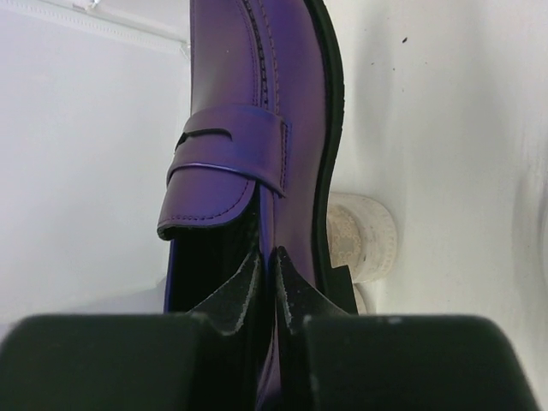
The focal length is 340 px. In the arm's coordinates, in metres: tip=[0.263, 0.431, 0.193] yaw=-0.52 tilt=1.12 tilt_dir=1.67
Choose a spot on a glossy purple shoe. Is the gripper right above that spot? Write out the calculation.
Glossy purple shoe: pixel (252, 169)
Where the gripper would land: (305, 247)
Offset right in the picture: about 0.002 m
Offset up in the picture: about 0.037 m
Picture right, in the arm's axes = (cos(yaw), sin(yaw)) = (cos(-0.52), sin(-0.52)) = (0.868, -0.497)
Picture up, in the arm's axes = (-sin(yaw), cos(yaw)) = (0.497, 0.868)
Move = offset right * picture right + offset up * picture up = 0.002 * (0.868, -0.497) + 0.037 * (0.497, 0.868) = (0.020, 0.031) m
New position = tip + move = (0.263, 0.431) + (0.020, 0.031) = (0.283, 0.462) m
Length of the move = sqrt(0.020^2 + 0.031^2) = 0.037 m
Lined up (within 0.02 m)? 0.037 >= 0.02, so no
